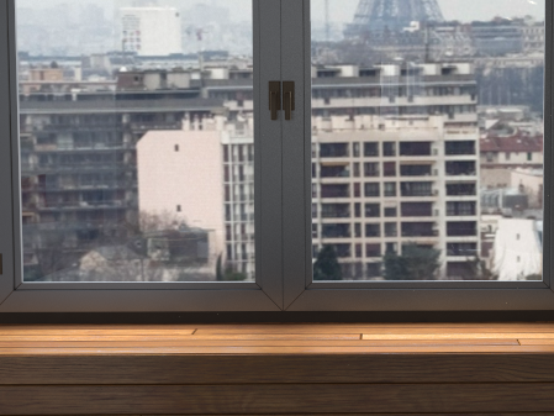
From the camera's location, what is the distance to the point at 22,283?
148 inches

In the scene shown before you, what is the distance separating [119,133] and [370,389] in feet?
3.96

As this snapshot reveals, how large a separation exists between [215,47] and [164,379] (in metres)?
1.10

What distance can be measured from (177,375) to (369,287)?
0.75 meters

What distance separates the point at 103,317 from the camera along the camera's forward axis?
3734mm

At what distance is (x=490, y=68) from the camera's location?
3.54 meters

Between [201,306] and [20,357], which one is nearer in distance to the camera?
[20,357]

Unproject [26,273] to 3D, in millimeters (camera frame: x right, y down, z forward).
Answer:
(-821, 215, 3759)

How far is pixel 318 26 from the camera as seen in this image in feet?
11.8

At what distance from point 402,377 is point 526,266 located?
0.68 meters

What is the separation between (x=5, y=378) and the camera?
3.30 metres

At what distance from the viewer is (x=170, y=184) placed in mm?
3684

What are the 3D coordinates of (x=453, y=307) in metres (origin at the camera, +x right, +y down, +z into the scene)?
(0.59, 0.33, 3.61)

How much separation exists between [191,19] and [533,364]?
1561 mm

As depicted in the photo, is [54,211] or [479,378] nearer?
[479,378]

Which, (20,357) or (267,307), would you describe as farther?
(267,307)

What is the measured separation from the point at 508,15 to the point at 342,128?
664 millimetres

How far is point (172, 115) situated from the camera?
3.66m

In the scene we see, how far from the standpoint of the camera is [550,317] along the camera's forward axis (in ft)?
11.8

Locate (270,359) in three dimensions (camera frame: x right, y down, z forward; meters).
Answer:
(-0.02, 0.44, 3.22)

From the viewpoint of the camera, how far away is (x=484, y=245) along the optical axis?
11.8 ft
